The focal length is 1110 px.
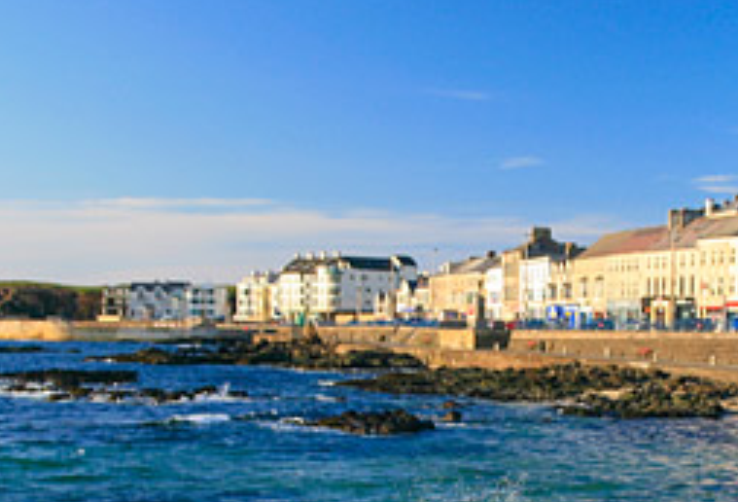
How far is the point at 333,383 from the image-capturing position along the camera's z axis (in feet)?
234

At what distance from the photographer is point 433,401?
57550 millimetres

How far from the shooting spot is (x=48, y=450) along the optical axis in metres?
35.4

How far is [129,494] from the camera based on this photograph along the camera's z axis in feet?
85.6

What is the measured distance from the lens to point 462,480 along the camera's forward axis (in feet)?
91.6

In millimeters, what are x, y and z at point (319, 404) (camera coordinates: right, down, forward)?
(-2409, 7600, 54780)

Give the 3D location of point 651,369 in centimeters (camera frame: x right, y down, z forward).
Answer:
(1693, 706, 6520)

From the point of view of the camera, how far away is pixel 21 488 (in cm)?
2704

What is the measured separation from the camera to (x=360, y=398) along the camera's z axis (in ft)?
193

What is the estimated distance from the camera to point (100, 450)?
35.4m

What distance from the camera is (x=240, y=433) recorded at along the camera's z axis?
41.0 m
